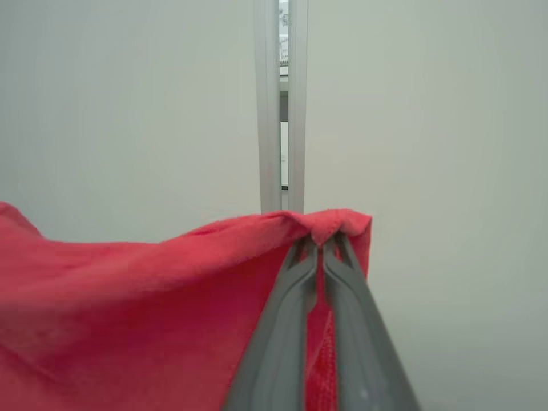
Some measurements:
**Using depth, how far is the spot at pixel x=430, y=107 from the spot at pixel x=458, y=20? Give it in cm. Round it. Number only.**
12

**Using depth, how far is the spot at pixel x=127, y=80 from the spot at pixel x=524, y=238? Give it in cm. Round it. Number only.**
74

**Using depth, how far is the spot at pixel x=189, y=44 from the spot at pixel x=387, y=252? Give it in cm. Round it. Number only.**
49

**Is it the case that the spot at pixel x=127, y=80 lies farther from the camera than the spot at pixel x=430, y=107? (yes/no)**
Yes

